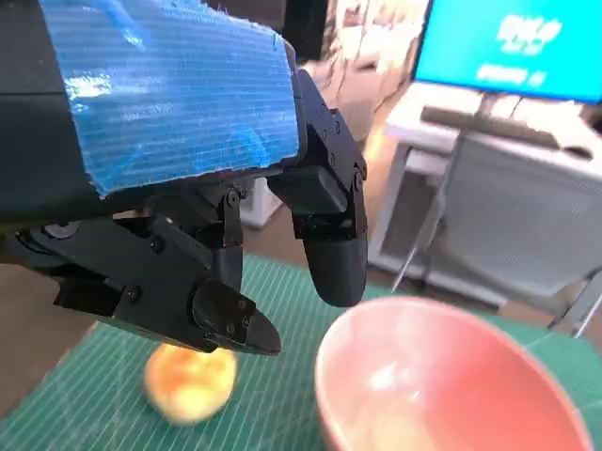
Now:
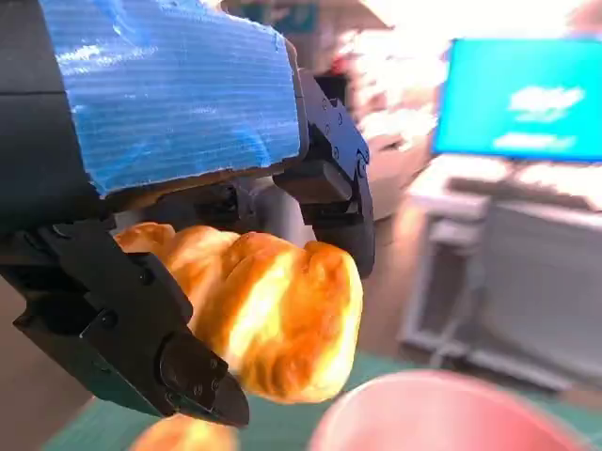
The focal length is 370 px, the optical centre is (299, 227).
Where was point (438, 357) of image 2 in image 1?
[400, 278]
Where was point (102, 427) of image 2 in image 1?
[112, 349]
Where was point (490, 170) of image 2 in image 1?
[464, 101]
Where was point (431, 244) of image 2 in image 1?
[400, 173]
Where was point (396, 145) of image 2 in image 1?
[373, 66]
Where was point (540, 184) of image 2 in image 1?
[510, 119]
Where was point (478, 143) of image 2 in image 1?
[455, 73]
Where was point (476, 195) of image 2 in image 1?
[447, 128]
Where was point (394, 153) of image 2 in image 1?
[371, 75]
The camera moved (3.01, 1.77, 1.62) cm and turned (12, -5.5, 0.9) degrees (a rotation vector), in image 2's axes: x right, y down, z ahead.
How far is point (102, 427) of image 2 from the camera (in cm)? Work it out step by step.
Match in image 1: (112, 349)
Lens distortion: small
With the camera's turn undone = (112, 349) rotated by (-12, 5.5, -0.9) degrees = (142, 438)
Parallax in x = 142 - 102 = 40 px
Pixels from centre = 142 - 299 = -157 px
Depth = (focal length * move right - pixels from centre * move ahead) / parallax = (370 * 3.01 - (-157) * 1.62) / 40 = (1113.7 - (-254.34)) / 40 = 1368.04 / 40 = 34.2 cm
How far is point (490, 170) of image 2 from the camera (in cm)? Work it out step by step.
Match in image 1: (464, 101)
Lens distortion: small
With the camera's turn undone = (464, 101) rotated by (-12, 5.5, -0.9) degrees = (498, 176)
Parallax in x = 498 - 490 = 8 px, too small to triangulate
Depth: about 128.3 cm
